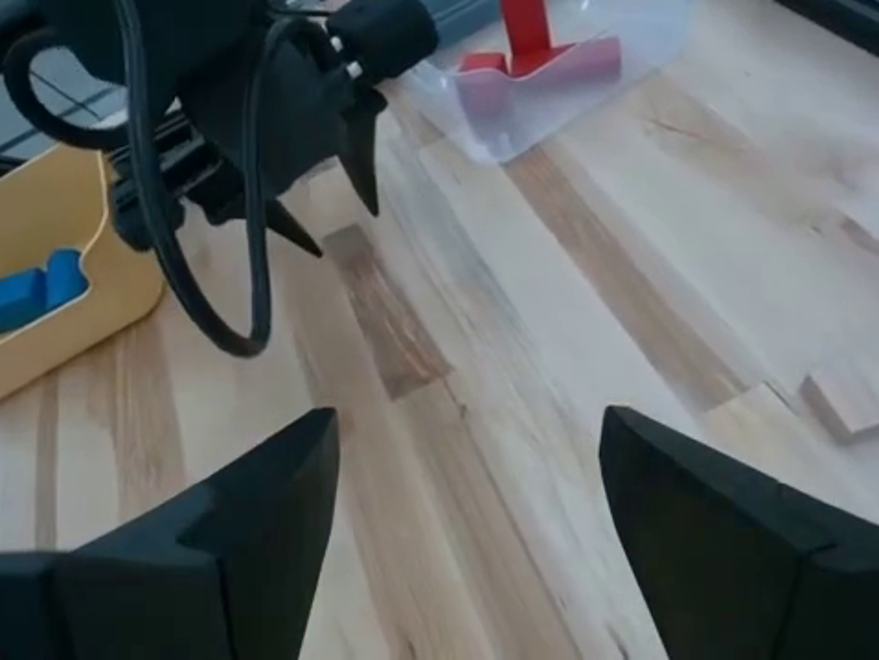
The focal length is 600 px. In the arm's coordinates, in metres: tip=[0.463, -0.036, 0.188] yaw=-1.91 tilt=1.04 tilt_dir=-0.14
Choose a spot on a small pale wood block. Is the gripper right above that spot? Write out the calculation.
Small pale wood block: pixel (861, 401)
Where the gripper would land: (588, 633)
Error right in the picture ≈ 0.129 m
Error up in the picture ≈ 0.079 m
Picture right, in the arm's axes = (cos(yaw), sin(yaw)) = (cos(-1.91), sin(-1.91)) = (-0.333, -0.943)
Picture up, in the arm's axes = (-sin(yaw), cos(yaw)) = (0.943, -0.333)
Move = error right × picture right + error up × picture up = 0.129 × (-0.333, -0.943) + 0.079 × (0.943, -0.333) = (0.032, -0.148) m
Target = tip + move = (0.463, -0.036) + (0.032, -0.148) = (0.495, -0.184) m
Distance to move = √(0.032² + (-0.148)²) = 0.151 m
Lined up (within 0.02 m)? 0.151 ≥ 0.02, so no
